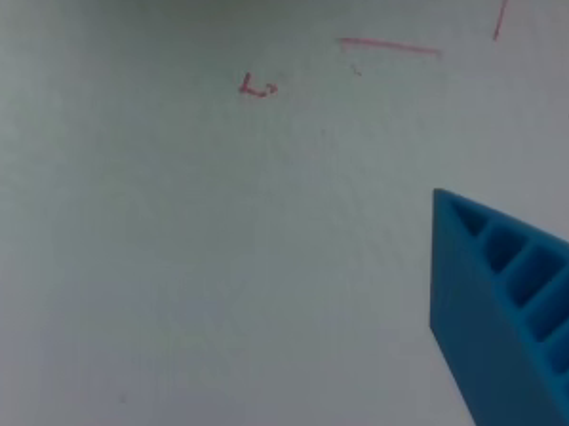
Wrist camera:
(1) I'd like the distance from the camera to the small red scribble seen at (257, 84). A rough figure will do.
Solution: 41 cm
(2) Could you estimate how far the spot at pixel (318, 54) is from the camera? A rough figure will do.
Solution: 41 cm
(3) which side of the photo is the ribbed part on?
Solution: the right side, toward the bottom
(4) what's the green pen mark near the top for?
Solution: The pen marks near the top are red, not green, and nothing in view shows what they're for.
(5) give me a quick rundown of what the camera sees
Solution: A pale, mostly empty surface with a few red pen marks toward the top. A blue part with slots or ribs comes in at the lower right, probably a gripper finger. The image is a bit soft and dim.
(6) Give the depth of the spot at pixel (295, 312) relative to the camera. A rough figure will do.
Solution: 46 cm
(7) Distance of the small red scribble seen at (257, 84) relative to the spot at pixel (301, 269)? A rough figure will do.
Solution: 8 cm
